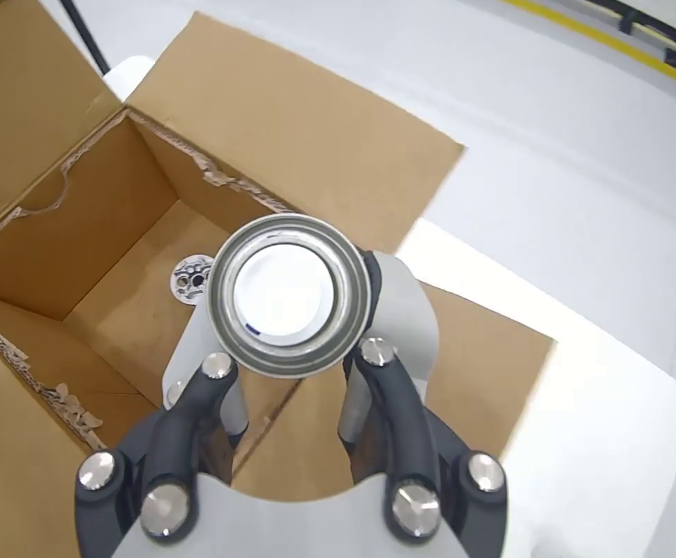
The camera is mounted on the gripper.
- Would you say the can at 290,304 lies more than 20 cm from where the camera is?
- No
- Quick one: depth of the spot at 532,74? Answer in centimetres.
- 147.3 cm
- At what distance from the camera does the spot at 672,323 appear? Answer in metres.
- 1.112 m
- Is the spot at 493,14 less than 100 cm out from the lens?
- No
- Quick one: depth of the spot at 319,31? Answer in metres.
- 1.488 m
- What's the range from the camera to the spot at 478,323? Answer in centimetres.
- 23.8 cm
